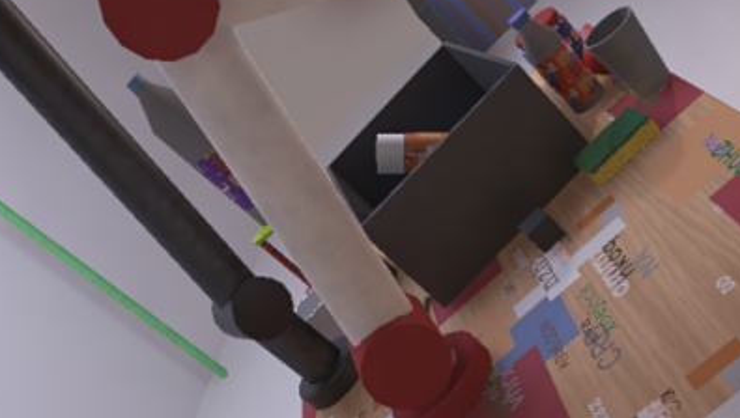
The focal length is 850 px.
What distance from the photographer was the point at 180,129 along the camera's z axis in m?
1.392

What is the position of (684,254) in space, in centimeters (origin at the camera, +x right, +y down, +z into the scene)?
(32.2, 4.6, 85.2)

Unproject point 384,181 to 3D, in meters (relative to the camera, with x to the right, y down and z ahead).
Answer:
(0.026, -0.047, 1.530)

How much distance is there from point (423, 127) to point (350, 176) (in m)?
0.154

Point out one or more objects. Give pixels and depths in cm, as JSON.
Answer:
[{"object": "sponge", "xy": [617, 144], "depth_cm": 106.6}, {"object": "cup", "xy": [628, 53], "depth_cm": 112.7}]

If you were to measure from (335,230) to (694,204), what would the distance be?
0.386 m

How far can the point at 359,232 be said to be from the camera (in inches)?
36.54

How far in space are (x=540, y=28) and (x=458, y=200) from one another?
0.969 ft

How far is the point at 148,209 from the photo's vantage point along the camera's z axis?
3.785 feet

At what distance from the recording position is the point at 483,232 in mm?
1161

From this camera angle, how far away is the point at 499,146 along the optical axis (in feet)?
3.722

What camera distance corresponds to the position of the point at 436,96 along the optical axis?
1.506 meters

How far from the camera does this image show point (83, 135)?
1.126 meters

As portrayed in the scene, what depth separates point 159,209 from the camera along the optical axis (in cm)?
115.4
